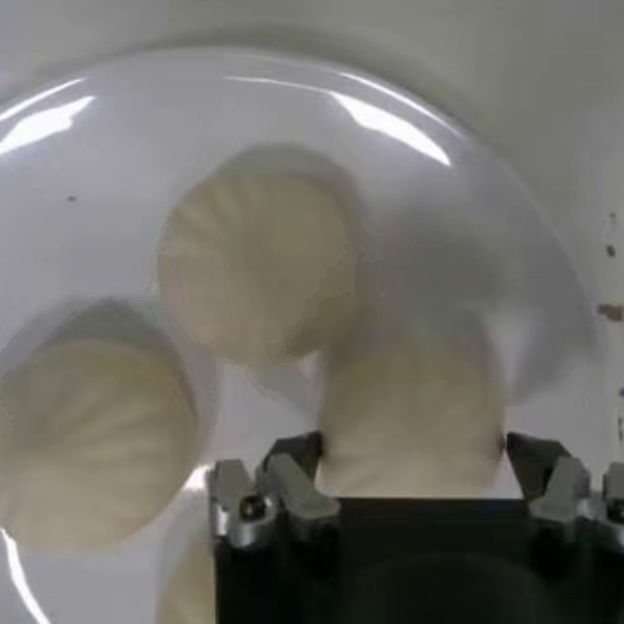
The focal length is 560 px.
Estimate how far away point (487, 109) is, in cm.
26.6
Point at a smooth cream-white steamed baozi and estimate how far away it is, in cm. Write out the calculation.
Location: (82, 436)
Edge pixels: (81, 341), (81, 548)
Size in pixels = 548 - 341 = 207 px
Real size ≈ 8.0 cm
Distance from the camera = focal length · real size / size in pixels = 560 · 8.0 / 207 = 21.6 cm
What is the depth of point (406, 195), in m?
0.25
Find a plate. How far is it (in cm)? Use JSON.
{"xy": [14, 239], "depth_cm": 22.7}
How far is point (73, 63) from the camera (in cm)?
23.9
